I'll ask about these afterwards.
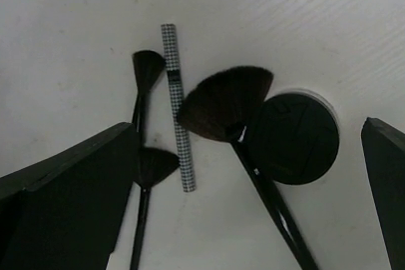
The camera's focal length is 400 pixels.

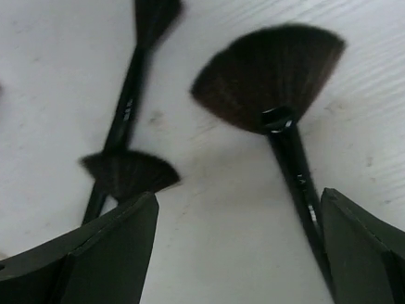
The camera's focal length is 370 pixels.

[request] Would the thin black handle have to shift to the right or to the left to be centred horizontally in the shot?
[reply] Left.
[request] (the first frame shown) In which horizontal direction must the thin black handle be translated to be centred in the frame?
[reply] Left.
